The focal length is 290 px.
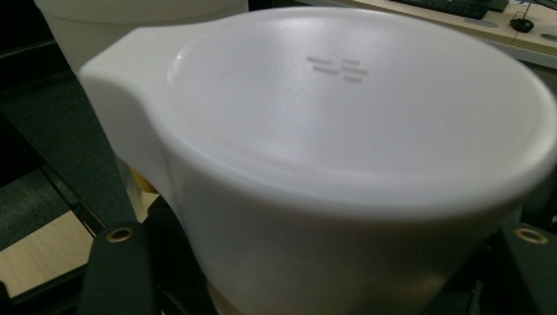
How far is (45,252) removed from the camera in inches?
18.47

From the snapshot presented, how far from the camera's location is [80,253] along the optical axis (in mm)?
472

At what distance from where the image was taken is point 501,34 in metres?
1.076

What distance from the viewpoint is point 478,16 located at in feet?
3.918

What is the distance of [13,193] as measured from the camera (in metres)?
1.278

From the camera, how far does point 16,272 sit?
44.5 centimetres

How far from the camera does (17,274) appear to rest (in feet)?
1.449
